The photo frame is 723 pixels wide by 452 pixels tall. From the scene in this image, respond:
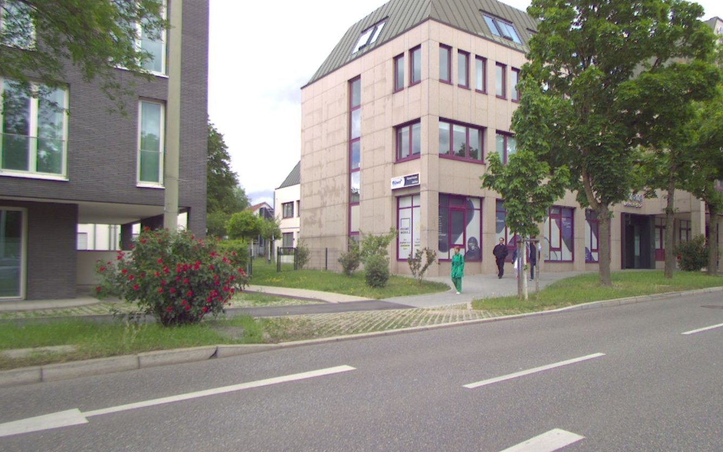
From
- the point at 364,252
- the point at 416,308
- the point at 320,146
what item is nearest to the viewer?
the point at 416,308

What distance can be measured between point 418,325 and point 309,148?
24.3m

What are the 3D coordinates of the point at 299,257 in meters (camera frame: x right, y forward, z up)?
(-3.33, 29.21, -1.66)

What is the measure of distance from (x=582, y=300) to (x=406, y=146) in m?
16.9

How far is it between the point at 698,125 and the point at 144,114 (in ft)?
71.1

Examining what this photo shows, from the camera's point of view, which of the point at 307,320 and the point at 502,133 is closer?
the point at 307,320

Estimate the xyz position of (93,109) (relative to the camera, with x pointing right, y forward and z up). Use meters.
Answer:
(-7.90, 16.10, 3.30)

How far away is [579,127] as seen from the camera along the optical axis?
17.5 meters

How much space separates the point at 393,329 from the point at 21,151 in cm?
1237

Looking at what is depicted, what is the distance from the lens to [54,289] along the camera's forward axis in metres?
16.5

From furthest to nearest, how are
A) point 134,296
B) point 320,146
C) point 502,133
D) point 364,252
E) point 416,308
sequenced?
point 320,146 → point 502,133 → point 364,252 → point 416,308 → point 134,296

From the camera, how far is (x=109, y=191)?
16221 millimetres

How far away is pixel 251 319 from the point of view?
10.0 meters

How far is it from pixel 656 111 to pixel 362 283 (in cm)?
1244

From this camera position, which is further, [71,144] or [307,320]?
[71,144]

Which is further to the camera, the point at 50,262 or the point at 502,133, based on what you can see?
the point at 502,133

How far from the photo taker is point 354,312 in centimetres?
1269

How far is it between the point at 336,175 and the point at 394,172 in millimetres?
5112

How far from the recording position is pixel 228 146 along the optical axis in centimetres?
5901

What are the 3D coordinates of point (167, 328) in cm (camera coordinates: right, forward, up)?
(-277, 768, -142)

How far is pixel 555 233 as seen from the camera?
1140 inches

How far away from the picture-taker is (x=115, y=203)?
17236mm

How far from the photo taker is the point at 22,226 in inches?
644
